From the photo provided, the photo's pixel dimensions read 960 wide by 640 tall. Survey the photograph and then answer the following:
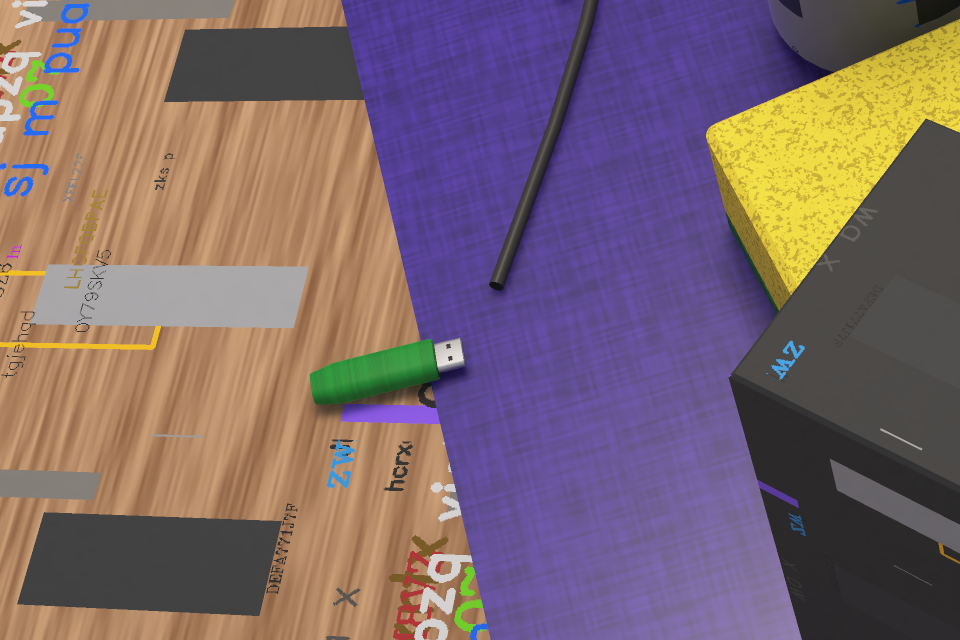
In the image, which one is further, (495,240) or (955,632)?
(495,240)

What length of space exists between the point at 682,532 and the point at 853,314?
0.169m

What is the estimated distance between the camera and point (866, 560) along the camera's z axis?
0.458m

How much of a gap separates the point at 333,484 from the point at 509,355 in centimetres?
5.3

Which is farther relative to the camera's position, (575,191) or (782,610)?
(575,191)

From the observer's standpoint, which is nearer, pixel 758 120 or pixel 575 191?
pixel 758 120

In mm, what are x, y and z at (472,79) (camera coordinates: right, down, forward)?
(-2, -63, 687)

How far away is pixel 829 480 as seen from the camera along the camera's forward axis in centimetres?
44.1

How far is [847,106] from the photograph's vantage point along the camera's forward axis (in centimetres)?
60.6

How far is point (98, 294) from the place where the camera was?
67.6 centimetres

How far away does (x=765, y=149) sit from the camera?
60.4 cm

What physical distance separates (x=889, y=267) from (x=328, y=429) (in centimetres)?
22.6

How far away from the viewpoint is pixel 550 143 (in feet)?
2.180

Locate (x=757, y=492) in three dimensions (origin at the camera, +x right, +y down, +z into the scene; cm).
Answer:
(6.4, 3.9, 59.7)

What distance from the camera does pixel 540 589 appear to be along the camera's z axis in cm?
59.6

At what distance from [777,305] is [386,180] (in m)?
0.117

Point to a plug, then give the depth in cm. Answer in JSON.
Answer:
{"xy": [385, 371], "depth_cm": 63.2}

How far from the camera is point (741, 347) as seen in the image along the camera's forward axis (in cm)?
62.0
